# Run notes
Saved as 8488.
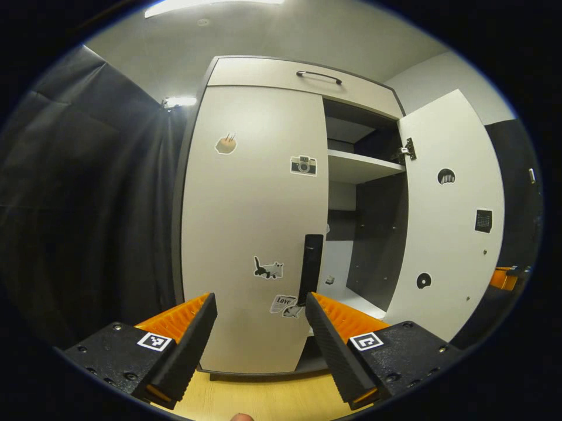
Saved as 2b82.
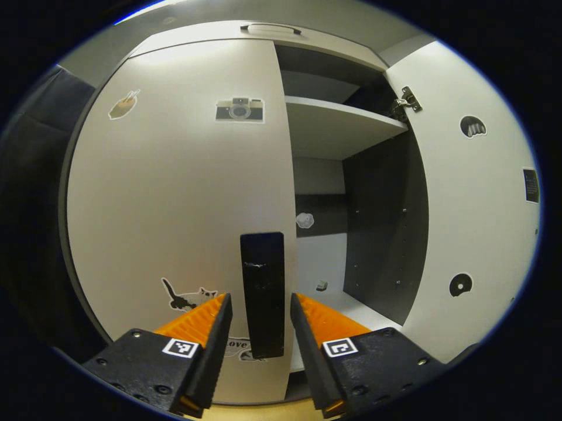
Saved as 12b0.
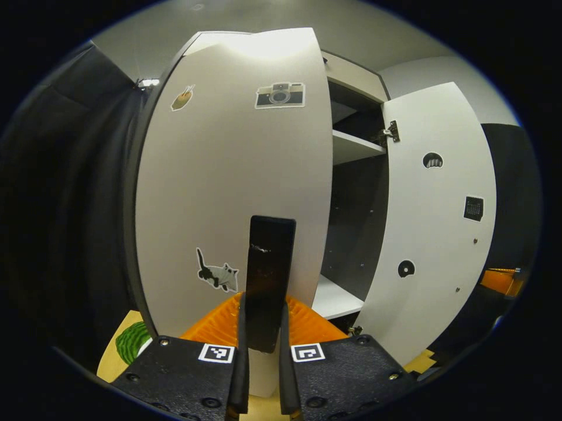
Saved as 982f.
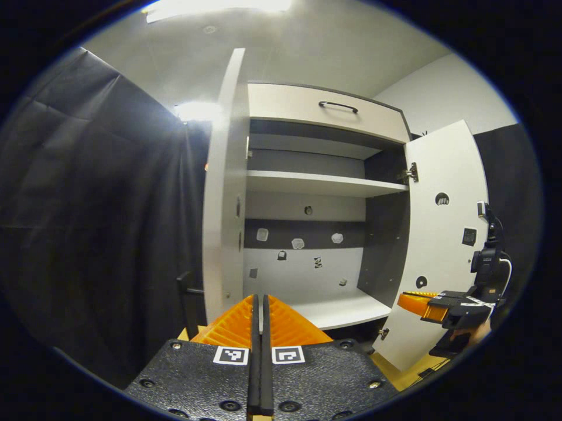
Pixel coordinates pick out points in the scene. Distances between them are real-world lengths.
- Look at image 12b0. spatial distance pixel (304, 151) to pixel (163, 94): 24.4 centimeters
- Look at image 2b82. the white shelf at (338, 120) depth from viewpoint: 24.8 centimeters
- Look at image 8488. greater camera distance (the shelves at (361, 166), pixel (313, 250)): The shelves at (361, 166)
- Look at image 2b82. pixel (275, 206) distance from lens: 14.7 centimeters
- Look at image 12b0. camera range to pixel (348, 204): 52.9 centimeters
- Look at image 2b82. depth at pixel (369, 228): 40.4 centimeters
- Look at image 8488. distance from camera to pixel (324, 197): 30.8 centimeters
